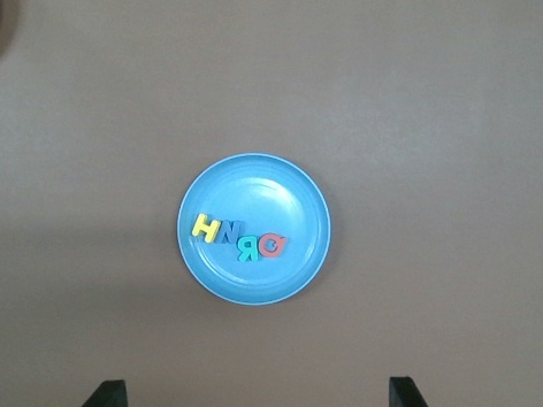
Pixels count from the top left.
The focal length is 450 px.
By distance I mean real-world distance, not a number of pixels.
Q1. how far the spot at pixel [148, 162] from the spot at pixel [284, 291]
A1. About 249 millimetres

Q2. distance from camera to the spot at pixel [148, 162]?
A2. About 602 millimetres

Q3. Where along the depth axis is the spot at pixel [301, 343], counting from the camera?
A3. About 607 millimetres

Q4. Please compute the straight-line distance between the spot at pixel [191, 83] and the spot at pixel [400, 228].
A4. About 337 millimetres

